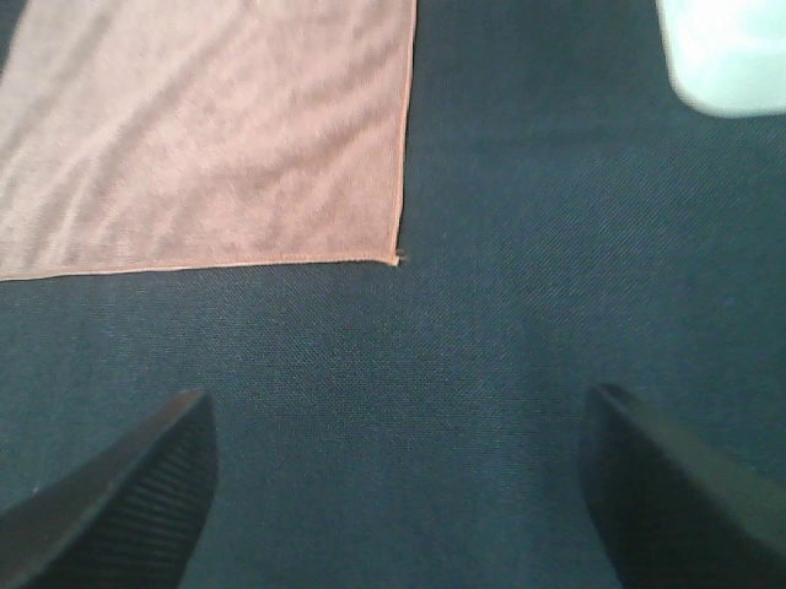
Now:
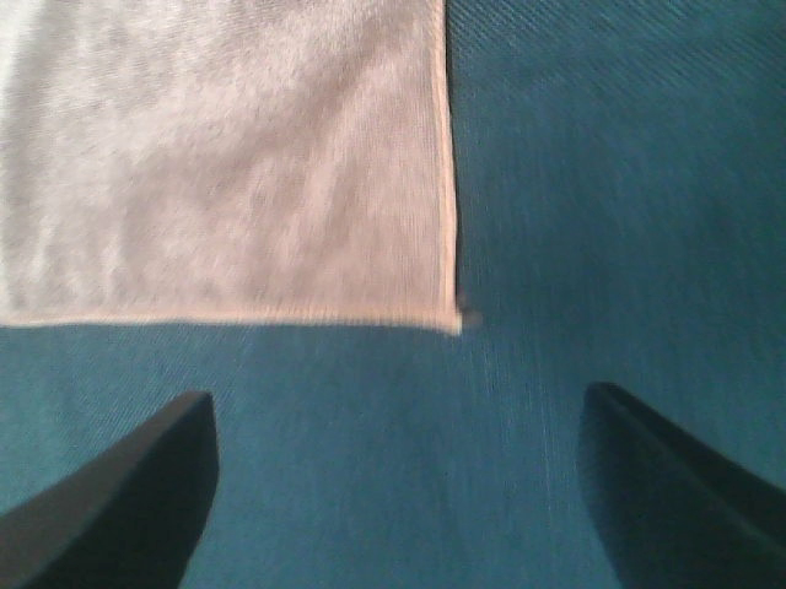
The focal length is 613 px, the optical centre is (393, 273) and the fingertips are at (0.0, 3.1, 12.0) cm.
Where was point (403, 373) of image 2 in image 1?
[357, 299]
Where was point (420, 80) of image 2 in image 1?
[391, 139]
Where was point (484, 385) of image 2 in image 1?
[408, 301]
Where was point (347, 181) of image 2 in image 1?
[340, 187]
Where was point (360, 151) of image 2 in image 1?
[350, 171]
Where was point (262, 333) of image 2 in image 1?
[264, 279]
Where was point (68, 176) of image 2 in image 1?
[144, 180]
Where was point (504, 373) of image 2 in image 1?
[421, 293]
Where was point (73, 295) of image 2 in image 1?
[119, 255]
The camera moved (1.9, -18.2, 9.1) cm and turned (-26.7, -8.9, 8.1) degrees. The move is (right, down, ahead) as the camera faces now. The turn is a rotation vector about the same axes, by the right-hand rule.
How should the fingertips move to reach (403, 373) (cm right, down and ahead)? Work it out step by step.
Same point in image 1: (357, 299)
Lens distortion: small
Without the rotation = (357, 299) rotated by (26.7, 8.9, -8.1) degrees = (438, -5)
Disparity in y = -5 - 373 = -378 px
Pixels from centre = -5 - 273 = -278 px
Depth = (focal length * move down - pixels from centre * move ahead) / disparity = (613 * (-18.2) - (-278) * 9.1) / (-378) = (-11156.6 - (-2529.8)) / (-378) = -8626.8 / (-378) = 22.8 cm
Right of the camera = (x - centre x) * depth / focal length = (403 - 393) * 22.8 / 613 = 0.4 cm
Down from the camera = (y - centre y) * depth / focal length = (373 - 273) * 22.8 / 613 = 3.7 cm
From the fingertips = (right, down, depth) - fingertips = (0.4, 3.7, 22.8) - (0.0, 3.1, 12.0) = (0.4, 0.6, 10.8) cm
Between the fingers? no
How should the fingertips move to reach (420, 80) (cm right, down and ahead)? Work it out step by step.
Same point in image 1: (391, 139)
Lens distortion: small
Without the rotation = (391, 139) rotated by (26.7, 8.9, -8.1) degrees = (452, -233)
Disparity in y = -233 - 80 = -313 px
Pixels from centre = -233 - 273 = -506 px
Depth = (focal length * move down - pixels from centre * move ahead) / disparity = (613 * (-18.2) - (-506) * 9.1) / (-313) = (-11156.6 - (-4604.6)) / (-313) = -6552 / (-313) = 20.9 cm
Right of the camera = (x - centre x) * depth / focal length = (420 - 393) * 20.9 / 613 = 0.9 cm
Down from the camera = (y - centre y) * depth / focal length = (80 - 273) * 20.9 / 613 = -6.6 cm
From the fingertips = (right, down, depth) - fingertips = (0.9, -6.6, 20.9) - (0.0, 3.1, 12.0) = (0.9, -9.7, 8.9) cm
Between the fingers? no
